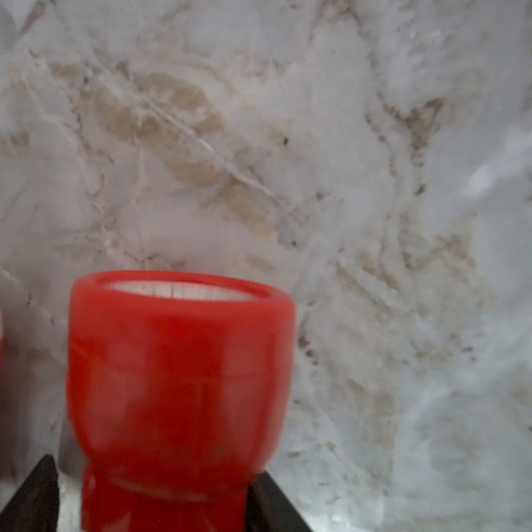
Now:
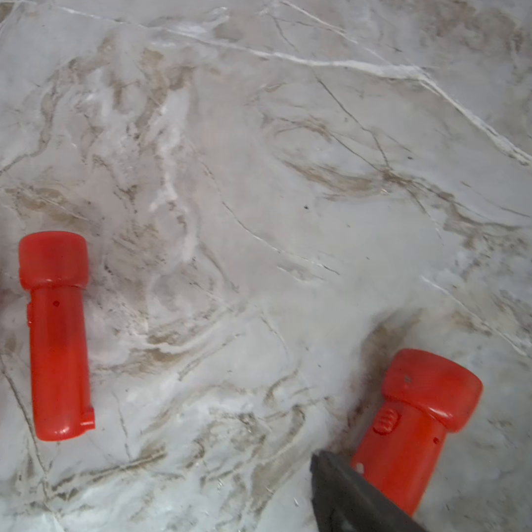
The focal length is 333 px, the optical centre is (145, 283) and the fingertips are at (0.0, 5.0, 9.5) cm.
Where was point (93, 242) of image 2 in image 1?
[278, 264]
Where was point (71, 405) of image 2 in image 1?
out of view
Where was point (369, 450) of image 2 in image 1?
out of view
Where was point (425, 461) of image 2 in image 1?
out of view
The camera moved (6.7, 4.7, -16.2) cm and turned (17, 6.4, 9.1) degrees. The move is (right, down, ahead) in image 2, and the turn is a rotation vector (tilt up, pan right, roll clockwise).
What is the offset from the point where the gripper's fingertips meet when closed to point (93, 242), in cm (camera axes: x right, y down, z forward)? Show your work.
In image 1: (278, 264)
Lens distortion: small
Without the rotation = (278, 264) rotated by (-17, -6.4, -9.1) degrees = (242, 345)
Shift in x = 242 − 93 = 149 px
Pixels from centre = 242 − 145 = 97 px
Depth = (focal length × move right − pixels from centre × move ahead) / shift = (333 × 6.7 − 97 × (-16.2)) / 149 = (2231.1 − (-1571.4)) / 149 = 3802.5 / 149 = 25.5 cm
Right of the camera = (x − centre x) × depth / focal length = (93 − 145) × 25.5 / 333 = -4.0 cm
Down from the camera = (y − centre y) × depth / focal length = (242 − 283) × 25.5 / 333 = -3.1 cm
From the fingertips = (right, down, depth) − fingertips = (-4.0, -3.1, 25.5) − (0.0, 5.0, 9.5) = (-4.0, -8.1, 16.0) cm
Between the fingers? no
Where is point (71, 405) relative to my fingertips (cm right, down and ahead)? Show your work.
In image 1: out of view, so can't triangulate
Depth ≈ 20.1 cm
Right of the camera ≈ -4.4 cm
Down from the camera ≈ 6.9 cm
From the fingertips = (right, down, depth) − fingertips = (-4.4, 6.9, 20.1) − (0.0, 5.0, 9.5) = (-4.4, 1.9, 10.6) cm
Between the fingers? no
